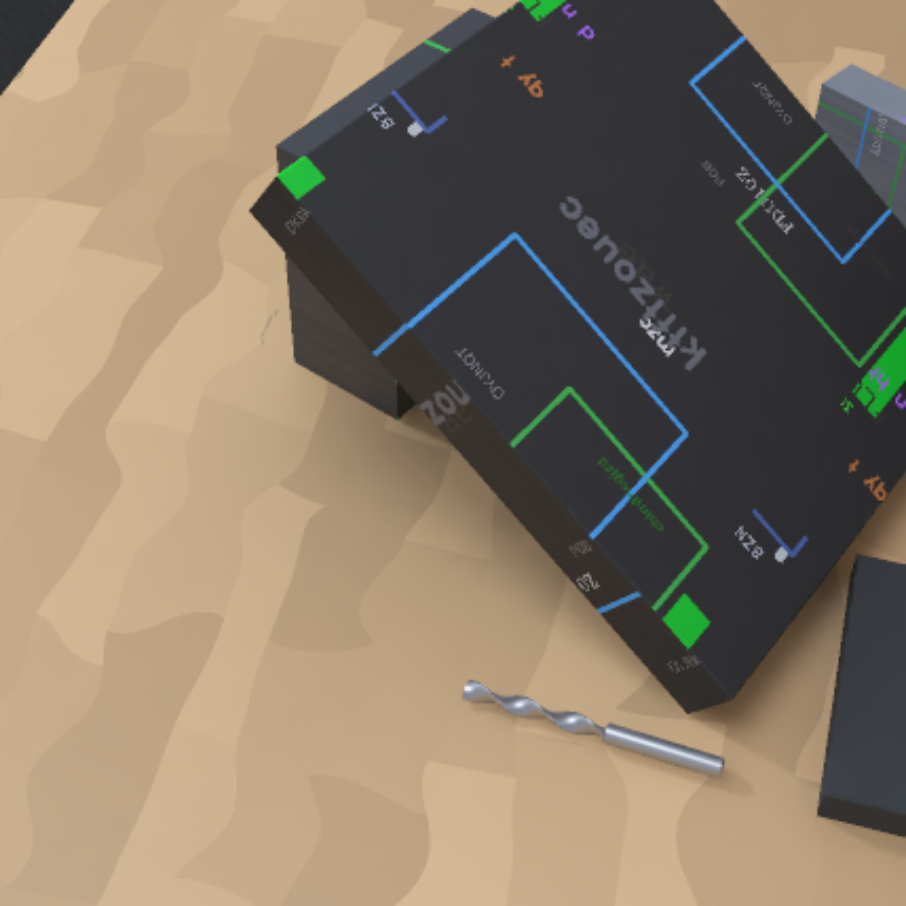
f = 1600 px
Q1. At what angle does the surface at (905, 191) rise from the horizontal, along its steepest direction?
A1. about 90 degrees

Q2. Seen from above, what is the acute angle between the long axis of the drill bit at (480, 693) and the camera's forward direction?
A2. about 70 degrees

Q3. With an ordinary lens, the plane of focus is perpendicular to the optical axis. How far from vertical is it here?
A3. about 47 degrees

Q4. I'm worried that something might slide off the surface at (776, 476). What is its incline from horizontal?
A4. about 34 degrees

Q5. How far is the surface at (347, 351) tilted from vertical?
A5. about 0 degrees

